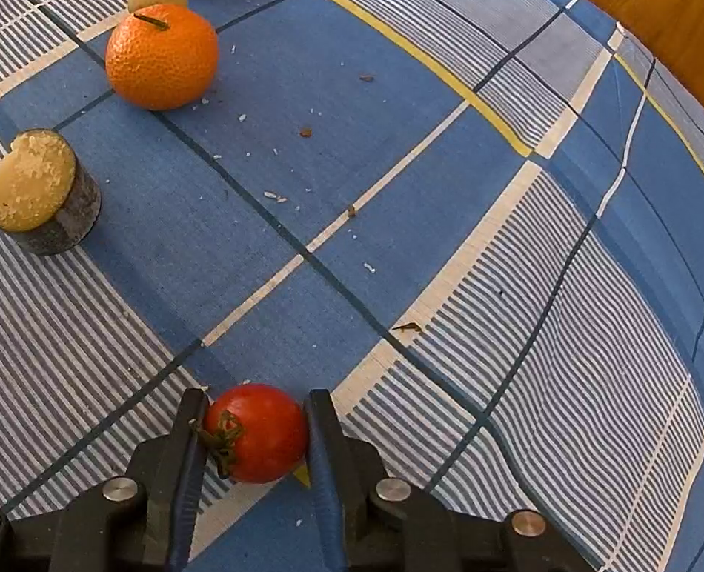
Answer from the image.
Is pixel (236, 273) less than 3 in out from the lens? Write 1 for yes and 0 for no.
0

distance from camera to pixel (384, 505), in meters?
Depth: 0.077 m.

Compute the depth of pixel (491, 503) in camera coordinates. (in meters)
Pixel (491, 503) sits about 0.134 m away.

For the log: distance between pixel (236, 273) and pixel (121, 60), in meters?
Estimated: 0.081 m.

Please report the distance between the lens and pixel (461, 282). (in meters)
Somewhere near 0.156 m.

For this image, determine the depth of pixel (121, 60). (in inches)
I'd say 4.7 in.

